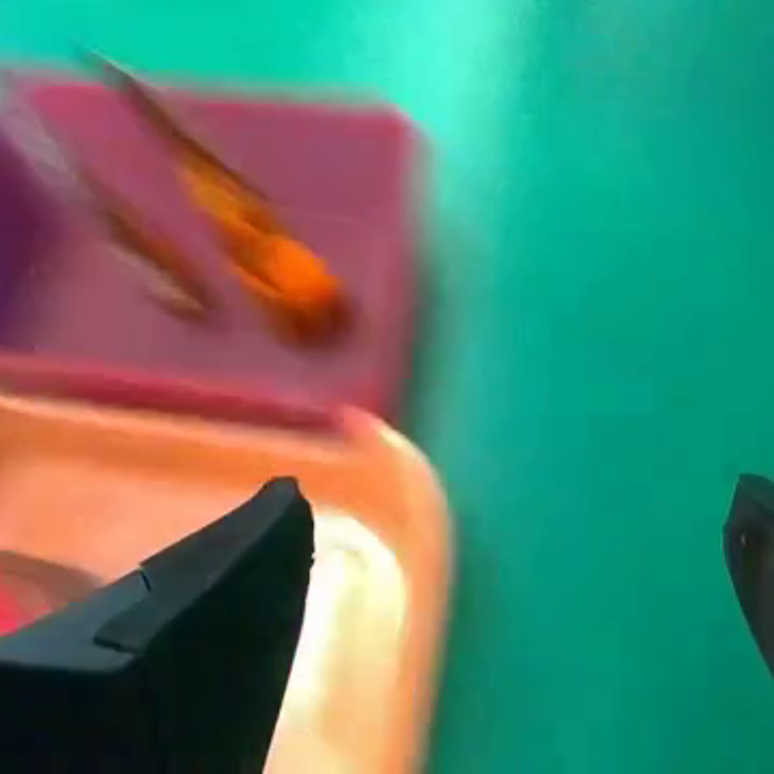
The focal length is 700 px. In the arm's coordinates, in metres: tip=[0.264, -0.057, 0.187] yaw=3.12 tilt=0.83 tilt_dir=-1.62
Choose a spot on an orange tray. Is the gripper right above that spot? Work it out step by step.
Orange tray: at (104, 536)
Where the gripper would land: (471, 655)
Error right in the picture ~ -0.147 m
Error up in the picture ~ 0.044 m
Picture right, in the arm's axes = (cos(yaw), sin(yaw)) = (cos(3.12), sin(3.12)) = (-1.000, 0.022)
Picture up, in the arm's axes = (-sin(yaw), cos(yaw)) = (-0.022, -1.000)
Move = error right * picture right + error up * picture up = -0.147 * (-1.000, 0.022) + 0.044 * (-0.022, -1.000) = (0.146, -0.047) m
New position = tip + move = (0.264, -0.057) + (0.146, -0.047) = (0.410, -0.104) m
Length of the move = sqrt(0.146**2 + (-0.047)**2) = 0.153 m
Lined up (within 0.02 m)? 0.153 >= 0.02, so no
